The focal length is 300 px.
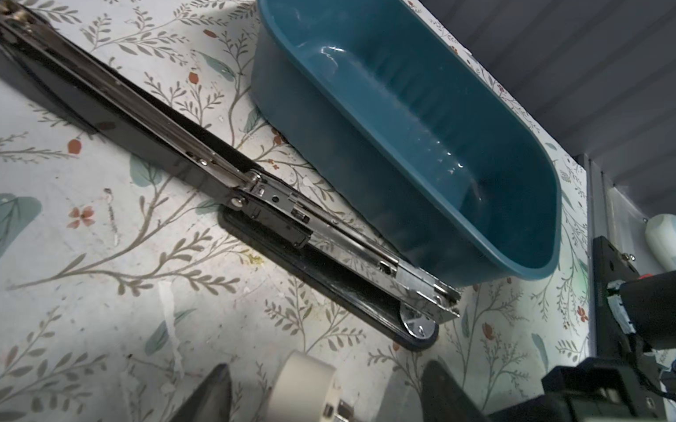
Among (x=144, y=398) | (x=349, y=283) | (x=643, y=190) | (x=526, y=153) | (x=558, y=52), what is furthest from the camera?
(x=643, y=190)

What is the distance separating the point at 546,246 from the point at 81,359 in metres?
0.255

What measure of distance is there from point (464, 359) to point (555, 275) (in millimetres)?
173

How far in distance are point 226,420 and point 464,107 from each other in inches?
11.13

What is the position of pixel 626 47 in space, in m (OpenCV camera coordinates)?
(0.412, -0.220, 0.441)

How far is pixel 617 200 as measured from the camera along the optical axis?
506 millimetres

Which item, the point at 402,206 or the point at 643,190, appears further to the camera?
the point at 643,190

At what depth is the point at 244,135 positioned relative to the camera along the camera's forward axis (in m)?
0.199

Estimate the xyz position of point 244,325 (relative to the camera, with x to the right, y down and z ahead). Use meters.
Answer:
(-0.048, 0.054, 0.148)

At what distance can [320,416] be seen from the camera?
0.096 metres

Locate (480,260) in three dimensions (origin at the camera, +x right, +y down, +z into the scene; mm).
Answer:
(80, 26, 171)

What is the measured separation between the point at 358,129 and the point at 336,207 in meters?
0.066

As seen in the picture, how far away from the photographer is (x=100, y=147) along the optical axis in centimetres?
15.0

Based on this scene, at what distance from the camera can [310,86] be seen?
0.536ft

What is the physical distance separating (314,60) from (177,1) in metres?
0.114

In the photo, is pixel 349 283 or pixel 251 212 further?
pixel 349 283

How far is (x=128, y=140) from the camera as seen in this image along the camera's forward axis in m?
0.145

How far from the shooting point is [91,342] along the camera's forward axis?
0.117 metres

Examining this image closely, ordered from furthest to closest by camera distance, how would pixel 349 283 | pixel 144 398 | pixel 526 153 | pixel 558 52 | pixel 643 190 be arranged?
pixel 643 190, pixel 558 52, pixel 526 153, pixel 349 283, pixel 144 398

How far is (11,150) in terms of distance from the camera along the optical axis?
5.15 inches

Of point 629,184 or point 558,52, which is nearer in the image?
point 558,52

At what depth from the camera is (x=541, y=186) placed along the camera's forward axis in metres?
0.248

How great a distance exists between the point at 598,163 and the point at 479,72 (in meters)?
0.272
